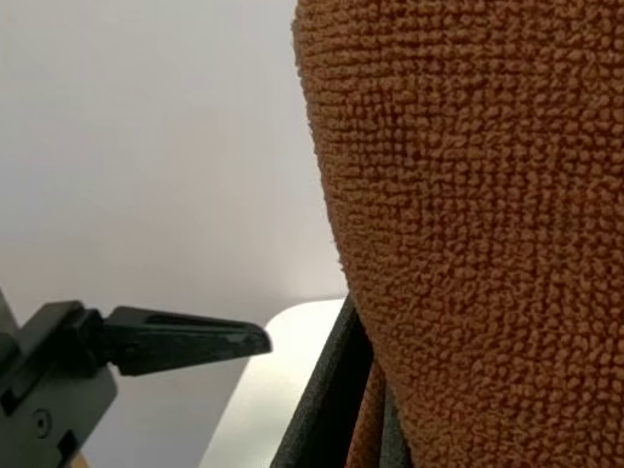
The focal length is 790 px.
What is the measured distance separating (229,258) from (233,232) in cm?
2.4

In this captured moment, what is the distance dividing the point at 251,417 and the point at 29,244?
9.89 inches

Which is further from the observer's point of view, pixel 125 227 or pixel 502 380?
pixel 125 227

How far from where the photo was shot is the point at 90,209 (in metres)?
0.61

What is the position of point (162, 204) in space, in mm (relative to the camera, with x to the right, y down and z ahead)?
(-104, -20, 599)

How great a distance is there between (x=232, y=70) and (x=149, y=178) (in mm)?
106

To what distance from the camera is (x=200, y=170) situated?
57.9cm

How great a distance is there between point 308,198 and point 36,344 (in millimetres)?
279

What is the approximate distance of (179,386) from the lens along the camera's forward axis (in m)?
0.67

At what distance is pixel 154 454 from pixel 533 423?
2.245 ft

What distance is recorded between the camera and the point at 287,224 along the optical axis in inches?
23.07

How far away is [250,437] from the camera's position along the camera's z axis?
47.1 centimetres

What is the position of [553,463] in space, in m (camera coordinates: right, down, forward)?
(0.021, 0.021, 0.067)

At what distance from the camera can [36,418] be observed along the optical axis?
1.030 ft

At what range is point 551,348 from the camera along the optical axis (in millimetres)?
63

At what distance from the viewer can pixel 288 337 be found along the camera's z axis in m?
0.57

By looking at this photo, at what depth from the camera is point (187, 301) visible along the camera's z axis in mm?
638

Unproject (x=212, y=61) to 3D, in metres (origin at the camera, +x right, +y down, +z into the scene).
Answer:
(-0.061, -0.111, 0.537)

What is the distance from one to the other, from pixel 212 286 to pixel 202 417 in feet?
0.40

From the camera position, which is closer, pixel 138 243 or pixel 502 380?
pixel 502 380
